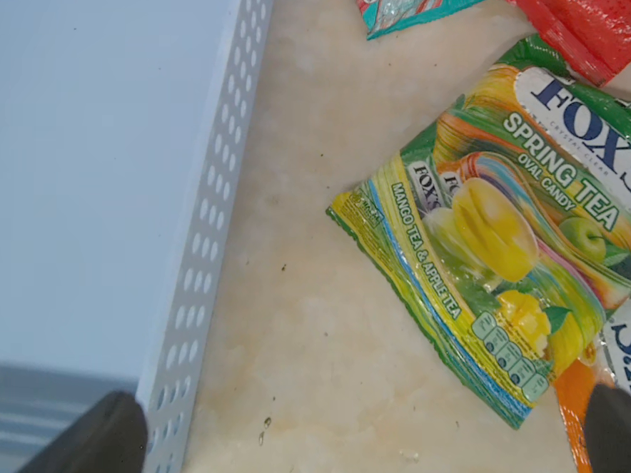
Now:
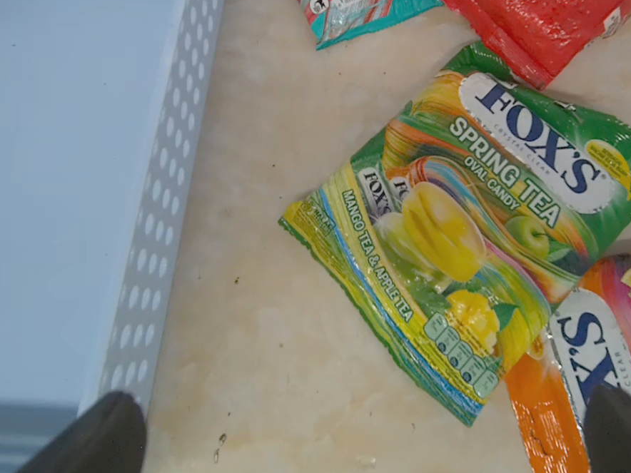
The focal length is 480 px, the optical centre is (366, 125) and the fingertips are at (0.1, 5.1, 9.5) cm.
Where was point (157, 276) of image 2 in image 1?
[209, 259]
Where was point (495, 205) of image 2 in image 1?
[549, 205]
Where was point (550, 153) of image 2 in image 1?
[609, 153]
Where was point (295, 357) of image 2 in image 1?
[340, 347]
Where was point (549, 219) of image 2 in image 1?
[606, 222]
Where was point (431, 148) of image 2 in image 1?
[484, 143]
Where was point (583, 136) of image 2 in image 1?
out of view
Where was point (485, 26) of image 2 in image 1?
[543, 18]
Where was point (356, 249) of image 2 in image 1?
[404, 243]
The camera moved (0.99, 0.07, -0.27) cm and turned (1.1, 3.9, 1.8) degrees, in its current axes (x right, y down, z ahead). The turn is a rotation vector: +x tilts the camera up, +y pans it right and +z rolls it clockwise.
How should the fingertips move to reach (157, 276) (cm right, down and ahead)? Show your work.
Match in image 1: (209, 259)
Lens distortion: small
Corrected for the turn = (209, 259) rotated by (-1.1, -3.9, -1.8) degrees = (176, 278)
Parallax in x = 176 - 157 = 19 px
Pixels from centre = 176 - 366 = -190 px
Depth = (focal length × move right - pixels from centre × move ahead) / parallax = (480 × 0.99 - (-190) × (-0.27)) / 19 = (475.2 - 51.3) / 19 = 423.9 / 19 = 22.3 cm
Right of the camera ≈ -9.7 cm
Down from the camera ≈ 6.5 cm
Offset = (right, down, depth) - fingertips = (-9.7, 6.5, 22.3) - (0.1, 5.1, 9.5) = (-9.8, 1.4, 12.8) cm
Between the fingers? no
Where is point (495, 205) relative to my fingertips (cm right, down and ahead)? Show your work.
Match in image 1: (549, 205)
Lens distortion: small
Corrected for the turn = (549, 205) rotated by (-1.1, -3.9, -1.8) degrees = (515, 207)
Parallax in x = 515 - 495 = 20 px
Pixels from centre = 515 - 366 = 149 px
Depth = (focal length × move right - pixels from centre × move ahead) / parallax = (480 × 0.99 - 149 × (-0.27)) / 20 = (475.2 - (-40.23)) / 20 = 515.43 / 20 = 25.8 cm
Right of the camera ≈ 6.9 cm
Down from the camera ≈ 4.0 cm
Offset = (right, down, depth) - fingertips = (6.9, 4.0, 25.8) - (0.1, 5.1, 9.5) = (6.8, -1.1, 16.3) cm
Between the fingers? no
